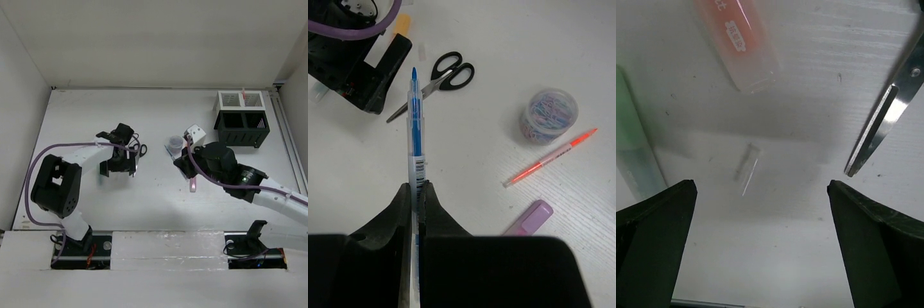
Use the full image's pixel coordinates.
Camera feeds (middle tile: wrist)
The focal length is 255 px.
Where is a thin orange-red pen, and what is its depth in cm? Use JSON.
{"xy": [549, 158], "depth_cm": 33.8}
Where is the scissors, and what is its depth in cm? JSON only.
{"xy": [442, 75], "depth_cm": 39.5}
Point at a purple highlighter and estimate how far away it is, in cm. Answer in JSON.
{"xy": [530, 217], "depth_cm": 31.2}
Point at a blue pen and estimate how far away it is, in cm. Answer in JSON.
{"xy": [416, 122], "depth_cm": 13.4}
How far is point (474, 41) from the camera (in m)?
0.409
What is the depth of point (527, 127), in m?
0.329
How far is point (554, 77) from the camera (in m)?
0.373
